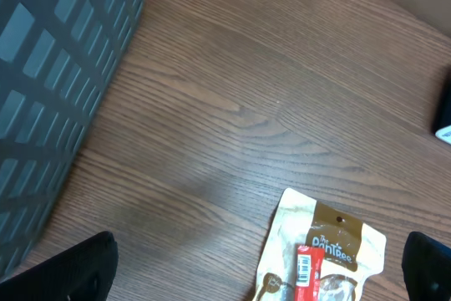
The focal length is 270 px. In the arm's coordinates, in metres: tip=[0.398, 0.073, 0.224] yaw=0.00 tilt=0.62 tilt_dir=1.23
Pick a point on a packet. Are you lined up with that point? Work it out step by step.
Packet: pixel (309, 224)
Where the gripper would land if lowered straight down: (209, 203)
Gap right in the image ≈ 0.117 m
Gap up in the image ≈ -0.025 m
Image right, in the arm's axes = (cos(yaw), sin(yaw)) = (cos(0.00), sin(0.00)) = (1.000, 0.000)
Image up, in the arm's axes = (-sin(yaw), cos(yaw)) = (0.000, 1.000)
Move = gap right × image right + gap up × image up = 0.117 × (1.000, 0.000) + (-0.025) × (0.000, 1.000) = (0.117, -0.025) m
Target = tip + move = (0.398, 0.073) + (0.117, -0.025) = (0.515, 0.048) m
Distance to move = √(0.117² + (-0.025)²) = 0.120 m
Lined up (within 0.02 m)? 0.120 ≥ 0.02, so no
